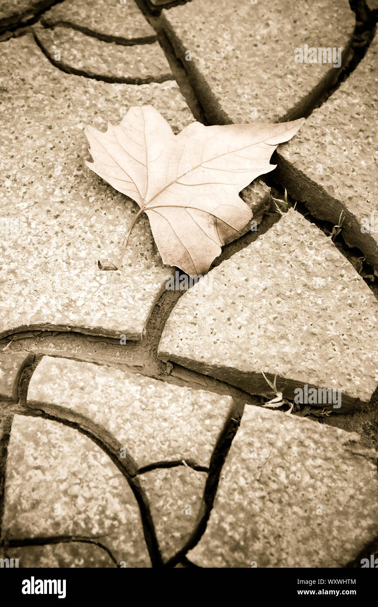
1. i need the depth for the leaf stem
Measure in inches.
15.9
2. From the camera, how far is the maple leaf at (185, 178)? Measure in inches.
15.5
3. Judging from the image, how far is the cracked soil slab at (134, 409) from the green sprout in crack at (292, 405)? Measure in inches.
4.3
4. I wonder if the cracked soil slab at (134, 409) is further away from the camera than pixel (78, 14).
no
